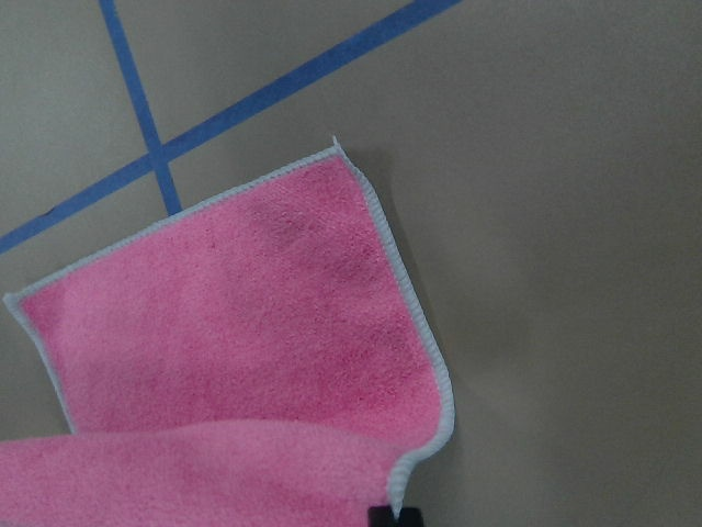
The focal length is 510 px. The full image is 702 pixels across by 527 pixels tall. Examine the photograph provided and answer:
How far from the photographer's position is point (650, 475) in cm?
19.9

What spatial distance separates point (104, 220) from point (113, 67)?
0.087 m

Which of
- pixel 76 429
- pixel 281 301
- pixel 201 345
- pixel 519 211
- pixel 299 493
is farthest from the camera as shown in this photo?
pixel 76 429

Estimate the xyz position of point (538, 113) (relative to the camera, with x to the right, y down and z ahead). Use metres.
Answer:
(0.075, -0.060, 0.204)

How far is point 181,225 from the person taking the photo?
274 mm

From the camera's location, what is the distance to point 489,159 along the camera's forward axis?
0.697 feet

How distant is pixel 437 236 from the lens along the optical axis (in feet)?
0.734

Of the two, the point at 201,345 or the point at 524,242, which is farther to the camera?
the point at 201,345

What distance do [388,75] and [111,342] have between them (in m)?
0.220

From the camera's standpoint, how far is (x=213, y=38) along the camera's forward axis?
260 mm

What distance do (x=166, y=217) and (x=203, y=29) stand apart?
101mm

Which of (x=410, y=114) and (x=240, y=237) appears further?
(x=240, y=237)

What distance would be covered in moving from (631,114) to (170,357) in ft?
0.826

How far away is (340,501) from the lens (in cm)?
17.9

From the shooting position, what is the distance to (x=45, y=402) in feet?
1.094

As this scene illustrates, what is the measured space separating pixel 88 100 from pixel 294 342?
19.0cm

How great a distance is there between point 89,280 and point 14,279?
72 mm

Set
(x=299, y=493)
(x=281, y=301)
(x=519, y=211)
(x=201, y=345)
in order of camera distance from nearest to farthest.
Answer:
1. (x=299, y=493)
2. (x=519, y=211)
3. (x=281, y=301)
4. (x=201, y=345)

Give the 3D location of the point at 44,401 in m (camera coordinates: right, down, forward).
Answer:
(-0.203, 0.092, 0.333)

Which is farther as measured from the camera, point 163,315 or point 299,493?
point 163,315

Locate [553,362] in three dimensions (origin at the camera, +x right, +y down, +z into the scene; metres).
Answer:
(0.084, 0.042, 0.209)

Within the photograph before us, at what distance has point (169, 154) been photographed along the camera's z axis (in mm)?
276

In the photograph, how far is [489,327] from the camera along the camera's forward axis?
0.218 metres
